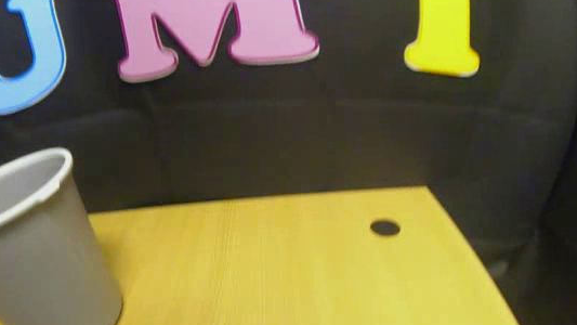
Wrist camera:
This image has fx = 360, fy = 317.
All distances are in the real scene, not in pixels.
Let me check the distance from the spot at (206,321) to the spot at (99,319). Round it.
About 13 cm, straight-line.
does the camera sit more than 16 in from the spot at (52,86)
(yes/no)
Yes
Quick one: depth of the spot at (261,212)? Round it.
Somewhere near 61 cm.
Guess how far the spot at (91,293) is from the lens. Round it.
I'd say 32 cm.
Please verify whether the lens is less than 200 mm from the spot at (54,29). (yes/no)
No
